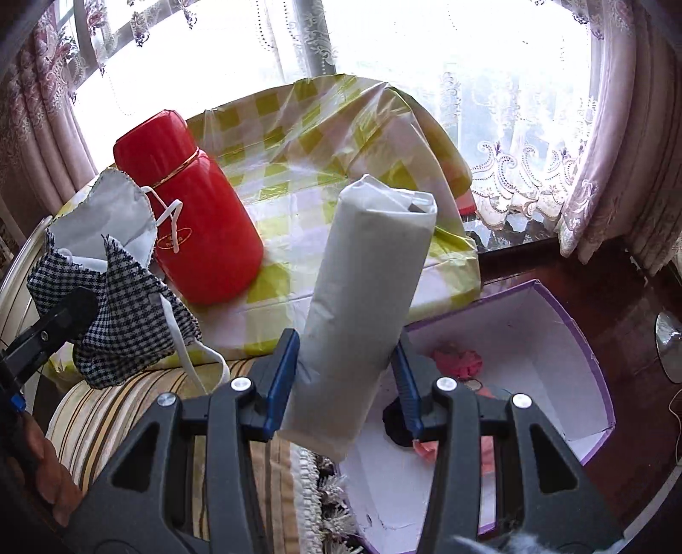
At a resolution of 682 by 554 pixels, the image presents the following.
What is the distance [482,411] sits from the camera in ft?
0.210

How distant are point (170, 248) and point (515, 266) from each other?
122.3 cm

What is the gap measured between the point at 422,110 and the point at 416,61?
0.374 metres

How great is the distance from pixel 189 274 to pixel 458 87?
759mm

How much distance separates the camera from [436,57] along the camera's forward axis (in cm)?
52.8

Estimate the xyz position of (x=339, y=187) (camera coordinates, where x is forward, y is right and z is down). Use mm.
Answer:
(432, -10, -132)

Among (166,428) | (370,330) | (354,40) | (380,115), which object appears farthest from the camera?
(354,40)

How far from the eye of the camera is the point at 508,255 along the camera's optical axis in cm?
104.0

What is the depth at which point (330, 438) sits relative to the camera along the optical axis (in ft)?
0.333

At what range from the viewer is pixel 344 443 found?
0.339 feet

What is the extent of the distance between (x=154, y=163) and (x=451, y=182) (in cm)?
47.8

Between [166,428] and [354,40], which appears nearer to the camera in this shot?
[166,428]

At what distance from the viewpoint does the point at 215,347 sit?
0.848 ft

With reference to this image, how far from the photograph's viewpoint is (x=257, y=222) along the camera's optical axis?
406 mm

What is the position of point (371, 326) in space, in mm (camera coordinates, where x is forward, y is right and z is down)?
(97, 10, 23)

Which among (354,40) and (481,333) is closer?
(481,333)

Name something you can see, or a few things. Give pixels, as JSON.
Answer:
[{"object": "purple box", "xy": [592, 365]}]

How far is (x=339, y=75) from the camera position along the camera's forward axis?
1.781 ft
